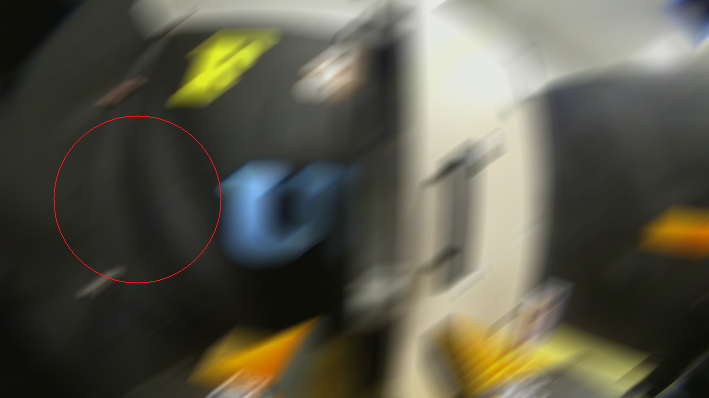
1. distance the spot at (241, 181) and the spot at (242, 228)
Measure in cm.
distance from the spot at (241, 181) to the spot at (242, 228) is roughly 16.1 cm
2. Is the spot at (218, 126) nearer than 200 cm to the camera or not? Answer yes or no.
Yes
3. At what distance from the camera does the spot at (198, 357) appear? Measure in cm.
The range from the camera to the spot at (198, 357) is 67.0 cm.
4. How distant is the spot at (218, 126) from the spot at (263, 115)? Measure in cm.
In the real scene, the spot at (263, 115) and the spot at (218, 126) are separated by 15.5 cm, point to point.
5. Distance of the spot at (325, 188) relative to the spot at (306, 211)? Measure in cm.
The distance from the spot at (306, 211) to the spot at (325, 188) is 10.4 cm.
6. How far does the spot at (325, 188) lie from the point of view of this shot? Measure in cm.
The estimated depth of the spot at (325, 188) from the camera is 81.7 cm.
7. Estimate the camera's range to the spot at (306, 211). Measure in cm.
The image puts the spot at (306, 211) at a depth of 80.2 cm.
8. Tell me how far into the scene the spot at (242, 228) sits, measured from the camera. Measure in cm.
The camera sees the spot at (242, 228) at a depth of 74.6 cm.
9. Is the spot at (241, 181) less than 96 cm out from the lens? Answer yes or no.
Yes
